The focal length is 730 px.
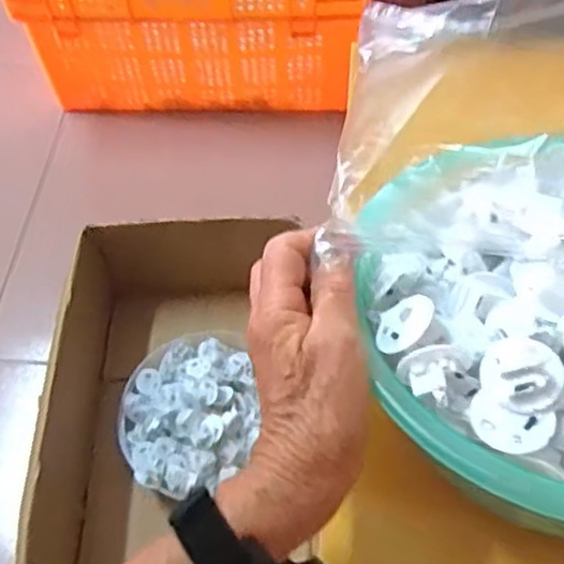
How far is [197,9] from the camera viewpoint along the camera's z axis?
1.051m

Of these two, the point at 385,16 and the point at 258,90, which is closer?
the point at 385,16

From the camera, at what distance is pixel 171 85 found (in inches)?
47.20

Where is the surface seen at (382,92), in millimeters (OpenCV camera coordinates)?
(59, -112, 426)

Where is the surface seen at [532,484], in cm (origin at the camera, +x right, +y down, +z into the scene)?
(10.5, 8.5, 31.8)

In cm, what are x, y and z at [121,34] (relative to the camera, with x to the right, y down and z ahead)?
(-25.1, -38.7, 110.8)

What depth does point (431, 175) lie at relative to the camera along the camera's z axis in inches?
16.60

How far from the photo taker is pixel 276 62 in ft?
3.733

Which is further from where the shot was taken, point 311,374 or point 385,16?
point 385,16

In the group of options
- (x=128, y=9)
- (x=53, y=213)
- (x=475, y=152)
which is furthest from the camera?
(x=53, y=213)

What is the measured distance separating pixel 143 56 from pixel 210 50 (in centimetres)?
11.4

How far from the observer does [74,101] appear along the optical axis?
4.101 feet

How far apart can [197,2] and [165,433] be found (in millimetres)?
614

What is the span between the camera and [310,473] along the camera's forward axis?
319 mm

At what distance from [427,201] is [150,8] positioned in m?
0.787

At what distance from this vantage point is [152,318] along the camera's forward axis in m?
1.042

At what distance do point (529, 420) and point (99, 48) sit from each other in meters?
1.023

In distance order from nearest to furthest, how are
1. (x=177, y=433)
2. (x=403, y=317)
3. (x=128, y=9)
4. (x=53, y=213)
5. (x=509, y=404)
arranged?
(x=509, y=404) < (x=403, y=317) < (x=177, y=433) < (x=128, y=9) < (x=53, y=213)

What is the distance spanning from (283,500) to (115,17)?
94.1 cm

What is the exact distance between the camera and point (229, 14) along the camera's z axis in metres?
1.059

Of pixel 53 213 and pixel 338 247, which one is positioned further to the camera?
pixel 53 213

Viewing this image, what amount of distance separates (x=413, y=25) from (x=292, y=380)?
228 millimetres

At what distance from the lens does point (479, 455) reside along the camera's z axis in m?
0.325
